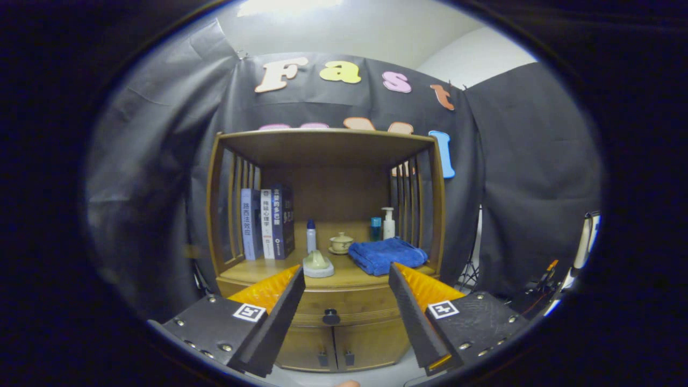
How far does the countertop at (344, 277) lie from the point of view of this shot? Approximately 39.6 centimeters.
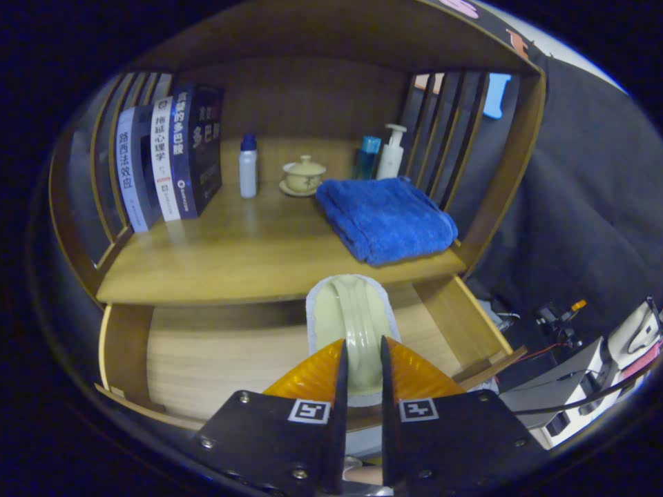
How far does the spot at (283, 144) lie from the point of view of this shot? Approximately 44.1 centimeters.
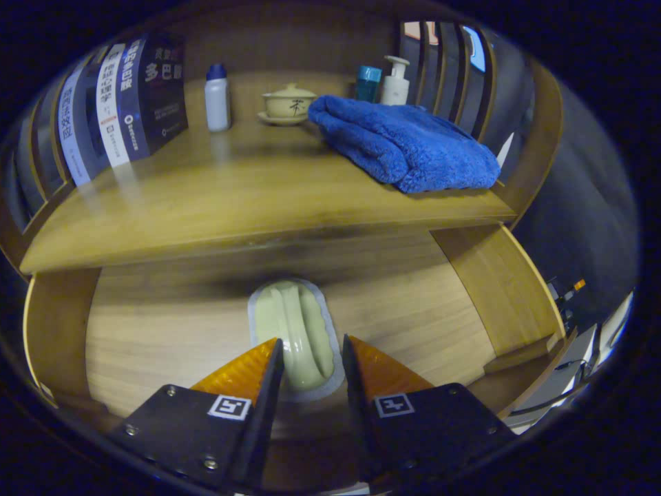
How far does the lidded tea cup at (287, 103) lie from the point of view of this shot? Approximately 24.2 centimeters.
